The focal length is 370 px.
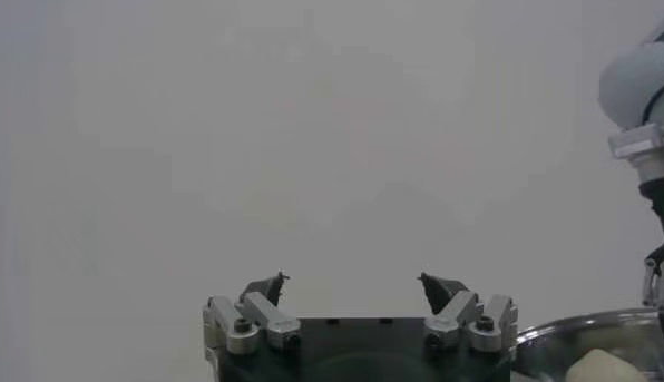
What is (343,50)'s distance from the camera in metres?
0.696

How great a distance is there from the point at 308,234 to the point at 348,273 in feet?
0.331

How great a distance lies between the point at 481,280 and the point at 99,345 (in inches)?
27.55

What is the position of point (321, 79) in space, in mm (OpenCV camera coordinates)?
(-20, -208, 691)

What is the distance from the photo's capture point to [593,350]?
40.5 cm

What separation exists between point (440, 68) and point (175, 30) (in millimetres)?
506

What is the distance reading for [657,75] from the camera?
1.151 ft

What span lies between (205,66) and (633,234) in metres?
0.859

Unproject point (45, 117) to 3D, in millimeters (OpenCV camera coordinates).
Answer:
(-537, -137, 684)

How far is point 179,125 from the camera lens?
68.4cm

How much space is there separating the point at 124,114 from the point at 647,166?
78.3 centimetres

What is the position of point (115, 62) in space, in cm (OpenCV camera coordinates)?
(-40.8, -24.1, 69.1)

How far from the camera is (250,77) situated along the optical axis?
69.0 cm

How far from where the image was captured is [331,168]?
2.221 ft

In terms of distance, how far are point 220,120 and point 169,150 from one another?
0.108 meters

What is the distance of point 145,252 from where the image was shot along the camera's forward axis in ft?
2.184

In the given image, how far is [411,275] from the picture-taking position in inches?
25.89

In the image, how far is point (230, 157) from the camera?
67.9cm
